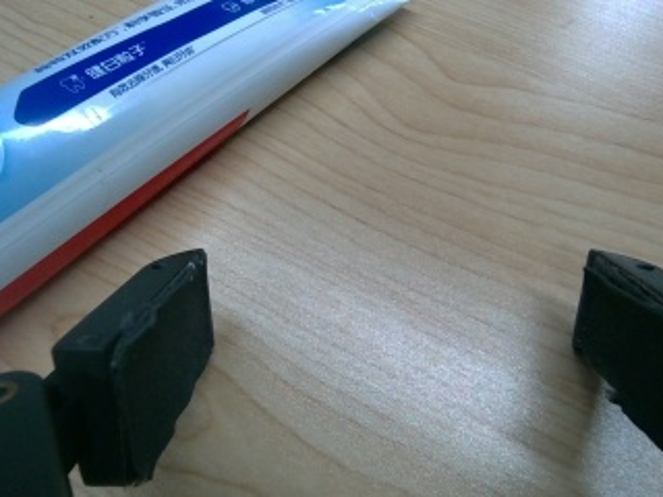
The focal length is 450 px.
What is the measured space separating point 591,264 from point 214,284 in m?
0.083

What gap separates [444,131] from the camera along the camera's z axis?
12.9 cm

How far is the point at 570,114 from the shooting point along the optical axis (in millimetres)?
130

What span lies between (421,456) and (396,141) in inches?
3.25

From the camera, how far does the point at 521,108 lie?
0.132 metres

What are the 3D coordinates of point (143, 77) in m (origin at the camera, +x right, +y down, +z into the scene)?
(-0.043, -0.039, 0.105)

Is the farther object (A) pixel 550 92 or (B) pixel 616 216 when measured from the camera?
(A) pixel 550 92

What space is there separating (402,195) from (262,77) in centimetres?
4.9

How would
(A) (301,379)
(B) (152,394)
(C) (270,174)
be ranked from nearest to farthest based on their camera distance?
(B) (152,394) → (A) (301,379) → (C) (270,174)

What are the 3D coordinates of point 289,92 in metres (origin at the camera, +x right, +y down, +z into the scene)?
(-0.013, -0.048, 0.140)

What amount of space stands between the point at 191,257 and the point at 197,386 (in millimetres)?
31

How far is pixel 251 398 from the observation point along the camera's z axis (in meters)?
0.097

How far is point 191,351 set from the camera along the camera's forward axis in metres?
0.081

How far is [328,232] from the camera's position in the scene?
0.379 feet

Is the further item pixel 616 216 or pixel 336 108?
pixel 336 108

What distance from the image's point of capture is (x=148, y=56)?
108 mm

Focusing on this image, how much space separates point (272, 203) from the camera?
0.395ft

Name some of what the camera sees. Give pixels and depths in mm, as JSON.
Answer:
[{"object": "tube", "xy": [112, 125], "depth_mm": 100}]
